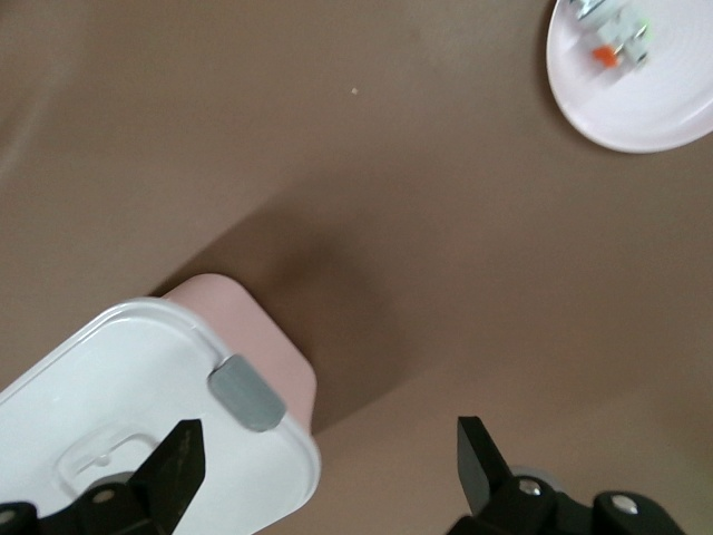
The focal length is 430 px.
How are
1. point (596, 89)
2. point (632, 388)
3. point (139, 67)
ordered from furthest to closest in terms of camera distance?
1. point (632, 388)
2. point (139, 67)
3. point (596, 89)

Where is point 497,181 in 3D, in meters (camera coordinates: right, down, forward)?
(0.134, -0.085, 0.417)

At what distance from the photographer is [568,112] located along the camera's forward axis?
375mm

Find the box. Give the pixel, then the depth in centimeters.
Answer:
(134,389), 34.4 centimeters

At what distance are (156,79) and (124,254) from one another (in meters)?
0.191

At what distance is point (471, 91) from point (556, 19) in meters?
0.084

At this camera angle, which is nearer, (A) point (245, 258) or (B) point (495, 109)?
(B) point (495, 109)

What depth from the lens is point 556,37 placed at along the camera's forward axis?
1.181 ft

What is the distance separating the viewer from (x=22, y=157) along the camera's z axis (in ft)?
1.476

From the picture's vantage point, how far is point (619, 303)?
17.58 inches

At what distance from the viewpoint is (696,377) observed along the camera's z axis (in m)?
0.467

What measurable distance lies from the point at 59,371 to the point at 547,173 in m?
0.461

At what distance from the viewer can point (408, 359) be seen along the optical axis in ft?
1.618

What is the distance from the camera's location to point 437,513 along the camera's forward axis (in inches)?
22.31

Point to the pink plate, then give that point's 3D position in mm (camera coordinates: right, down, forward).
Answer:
(641, 95), at (250, -154, 378)

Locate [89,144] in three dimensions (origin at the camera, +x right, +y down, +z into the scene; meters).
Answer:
(-0.277, -0.129, 0.440)

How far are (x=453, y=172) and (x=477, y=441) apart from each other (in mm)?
329

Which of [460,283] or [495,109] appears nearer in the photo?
[495,109]

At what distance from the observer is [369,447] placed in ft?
1.777
